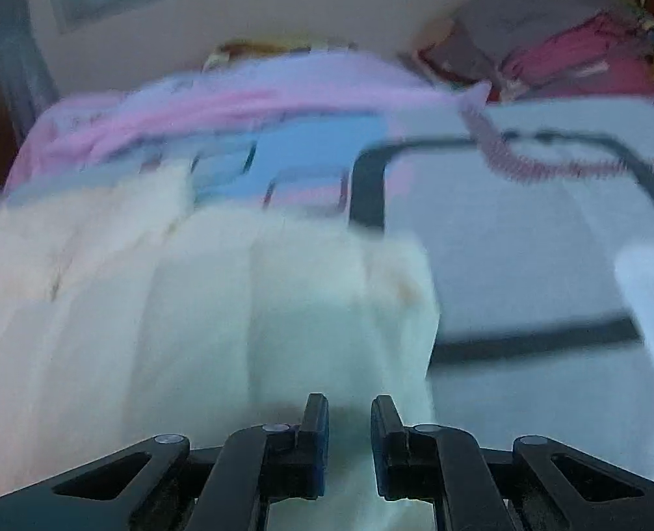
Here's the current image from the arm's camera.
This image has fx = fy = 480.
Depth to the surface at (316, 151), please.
The surface at (316, 151) sits about 43.6 cm away.
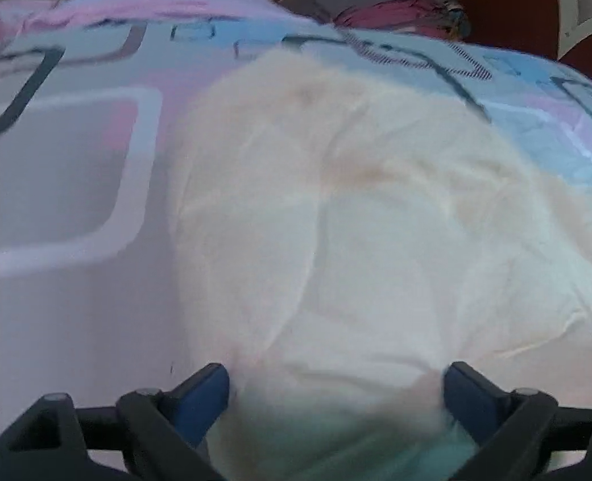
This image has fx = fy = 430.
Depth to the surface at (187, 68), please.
The surface at (187, 68) sits about 47.7 cm away.
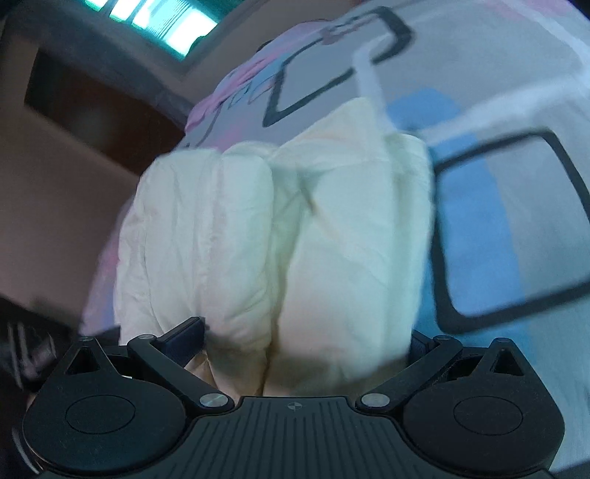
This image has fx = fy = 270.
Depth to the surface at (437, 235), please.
The surface at (437, 235) sits about 13.4 cm away.
